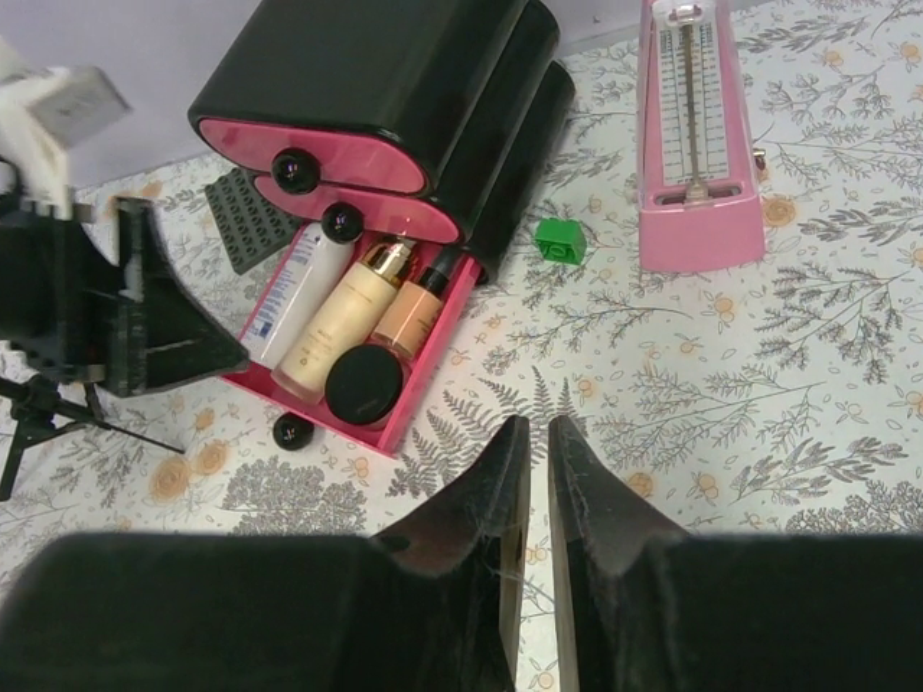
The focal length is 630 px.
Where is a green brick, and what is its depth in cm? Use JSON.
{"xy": [558, 234], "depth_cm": 48.0}
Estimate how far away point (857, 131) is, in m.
0.485
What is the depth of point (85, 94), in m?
0.303
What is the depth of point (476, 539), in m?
0.080
